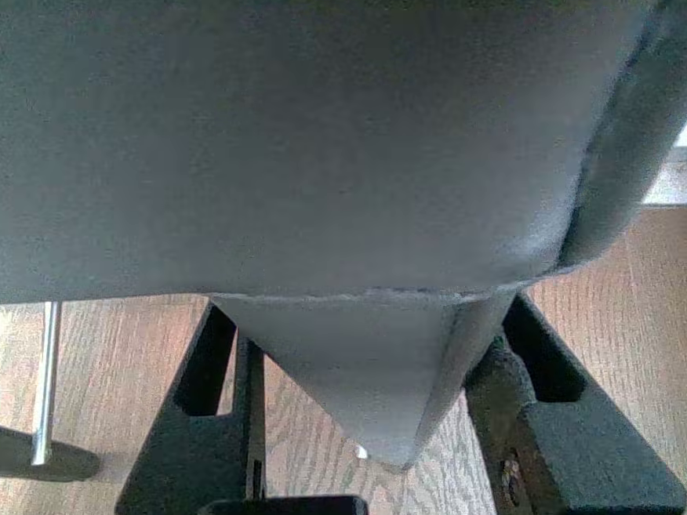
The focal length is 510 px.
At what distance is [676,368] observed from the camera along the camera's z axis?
530mm

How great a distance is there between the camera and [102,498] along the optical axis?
0.529 metres

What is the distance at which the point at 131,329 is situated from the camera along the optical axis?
60.2 cm

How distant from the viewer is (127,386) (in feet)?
1.890

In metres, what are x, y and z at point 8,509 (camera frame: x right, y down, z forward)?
(-0.376, 0.284, 0.534)

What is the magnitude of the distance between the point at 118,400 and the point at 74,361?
0.264 ft

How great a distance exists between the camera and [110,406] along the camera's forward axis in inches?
22.40

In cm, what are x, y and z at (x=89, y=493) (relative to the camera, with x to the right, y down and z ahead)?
(-28.2, 26.2, 53.4)

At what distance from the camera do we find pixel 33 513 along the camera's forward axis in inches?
20.91

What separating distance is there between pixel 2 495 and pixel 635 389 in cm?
69.9

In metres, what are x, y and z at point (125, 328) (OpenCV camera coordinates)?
(-0.269, 0.088, 0.604)

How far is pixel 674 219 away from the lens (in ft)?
1.933

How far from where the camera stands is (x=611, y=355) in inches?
21.29

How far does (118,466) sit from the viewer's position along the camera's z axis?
21.31 inches

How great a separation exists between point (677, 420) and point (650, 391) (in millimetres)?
35
